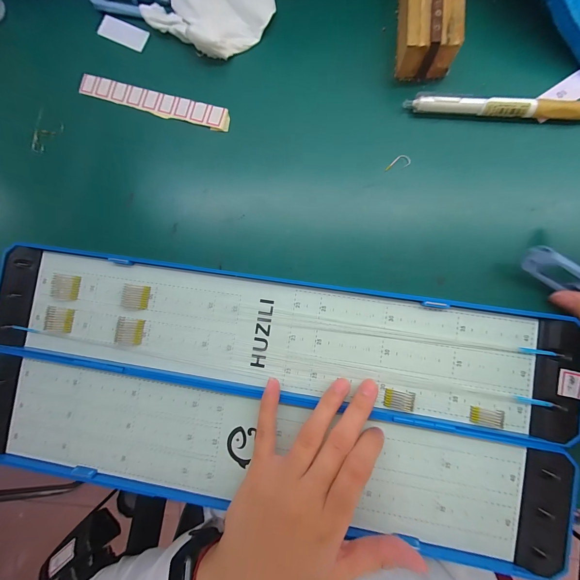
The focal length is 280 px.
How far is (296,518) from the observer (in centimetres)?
16.6

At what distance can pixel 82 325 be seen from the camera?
0.755 feet

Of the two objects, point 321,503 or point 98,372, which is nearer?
point 321,503

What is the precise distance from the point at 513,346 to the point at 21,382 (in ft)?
1.270

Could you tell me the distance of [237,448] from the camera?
0.212 metres

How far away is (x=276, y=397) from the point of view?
0.198 metres

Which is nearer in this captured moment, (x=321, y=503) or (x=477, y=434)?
(x=321, y=503)

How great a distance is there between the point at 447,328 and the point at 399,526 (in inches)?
5.77

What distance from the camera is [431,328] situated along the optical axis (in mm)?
205

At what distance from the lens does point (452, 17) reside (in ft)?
0.629

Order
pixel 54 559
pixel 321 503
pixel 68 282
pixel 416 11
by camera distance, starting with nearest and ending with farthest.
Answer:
1. pixel 321 503
2. pixel 416 11
3. pixel 68 282
4. pixel 54 559

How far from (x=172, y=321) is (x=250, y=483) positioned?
0.433 ft

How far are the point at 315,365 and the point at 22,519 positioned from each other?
1778 mm

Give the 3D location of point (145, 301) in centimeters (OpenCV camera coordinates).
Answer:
(-11.7, 1.0, 22.3)

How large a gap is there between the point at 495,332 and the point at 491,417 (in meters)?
0.059

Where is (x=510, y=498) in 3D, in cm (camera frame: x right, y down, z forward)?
(15.5, 14.6, 19.4)

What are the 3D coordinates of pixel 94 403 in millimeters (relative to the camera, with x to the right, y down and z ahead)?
(-160, 93, 226)

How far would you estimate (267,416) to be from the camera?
0.195 metres

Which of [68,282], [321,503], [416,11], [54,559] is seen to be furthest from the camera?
[54,559]

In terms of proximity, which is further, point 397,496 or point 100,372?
point 100,372

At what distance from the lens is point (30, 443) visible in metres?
0.232

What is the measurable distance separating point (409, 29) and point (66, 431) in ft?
1.317

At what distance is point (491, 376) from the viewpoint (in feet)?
0.652
